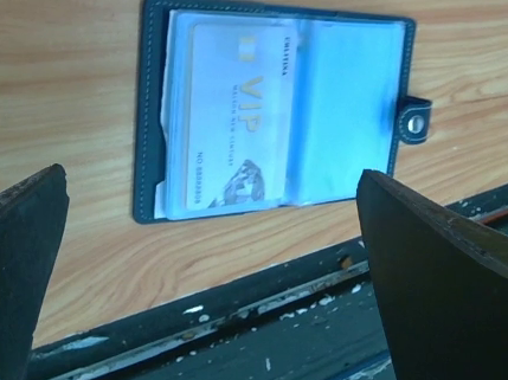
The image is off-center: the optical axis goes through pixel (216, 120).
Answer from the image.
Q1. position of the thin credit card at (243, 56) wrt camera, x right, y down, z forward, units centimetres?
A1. (1.2, -3.0, 23.3)

